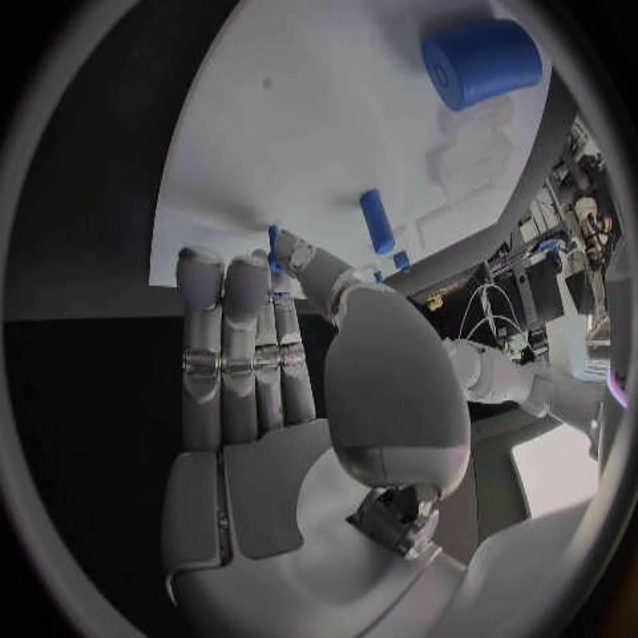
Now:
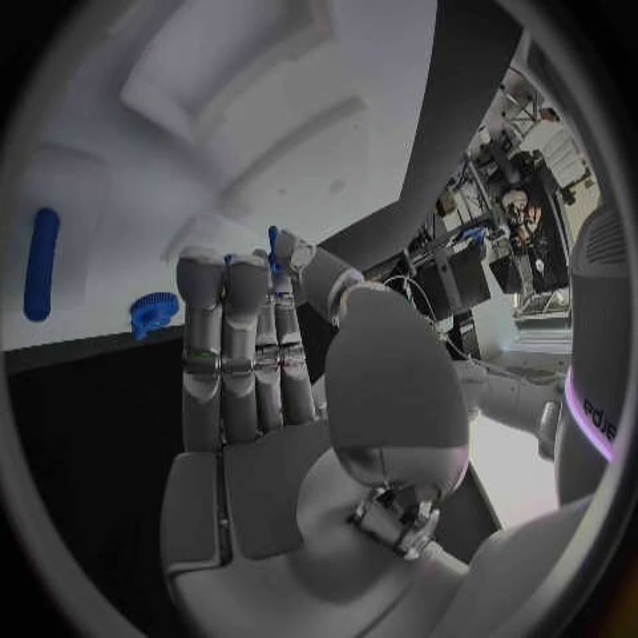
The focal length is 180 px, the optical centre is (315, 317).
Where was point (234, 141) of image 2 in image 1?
[444, 194]
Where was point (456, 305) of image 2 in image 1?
[532, 319]
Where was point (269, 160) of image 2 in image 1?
[451, 204]
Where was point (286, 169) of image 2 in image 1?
[454, 208]
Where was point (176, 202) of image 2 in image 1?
[404, 214]
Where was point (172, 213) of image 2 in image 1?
[398, 219]
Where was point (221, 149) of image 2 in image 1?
[438, 196]
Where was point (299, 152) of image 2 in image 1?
[463, 201]
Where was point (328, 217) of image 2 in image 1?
[456, 234]
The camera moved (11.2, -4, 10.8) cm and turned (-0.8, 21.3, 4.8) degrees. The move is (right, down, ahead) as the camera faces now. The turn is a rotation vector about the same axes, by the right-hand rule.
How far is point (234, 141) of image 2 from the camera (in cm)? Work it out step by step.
Match in image 1: (444, 194)
Lens distortion: too large to triangulate
Estimated depth ≈ 7.4 cm
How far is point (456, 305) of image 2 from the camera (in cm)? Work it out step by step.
Match in image 1: (532, 319)
Lens distortion: too large to triangulate
Estimated depth ≈ 91.3 cm
